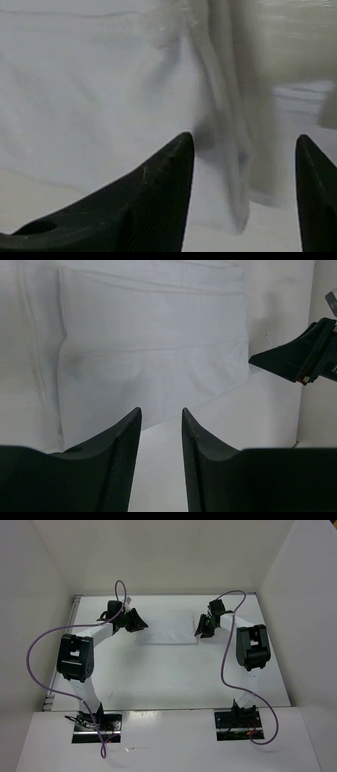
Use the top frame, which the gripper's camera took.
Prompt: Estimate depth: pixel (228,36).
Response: 5.9in

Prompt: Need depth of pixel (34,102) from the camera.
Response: 8.8in

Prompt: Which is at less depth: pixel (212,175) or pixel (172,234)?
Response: pixel (172,234)

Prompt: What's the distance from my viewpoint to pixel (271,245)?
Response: 7.9in

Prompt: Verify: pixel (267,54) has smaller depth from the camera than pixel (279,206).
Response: yes

